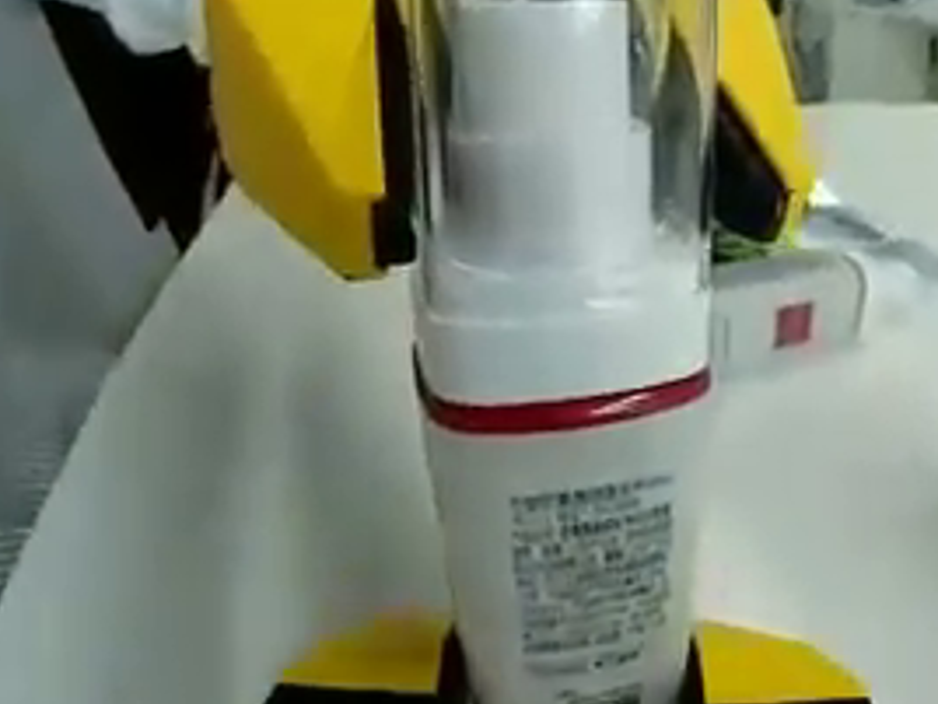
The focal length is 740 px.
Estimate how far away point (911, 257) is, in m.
0.320
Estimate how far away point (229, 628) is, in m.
0.134
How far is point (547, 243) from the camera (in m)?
0.062
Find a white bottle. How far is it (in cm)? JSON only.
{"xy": [561, 54], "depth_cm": 5.8}
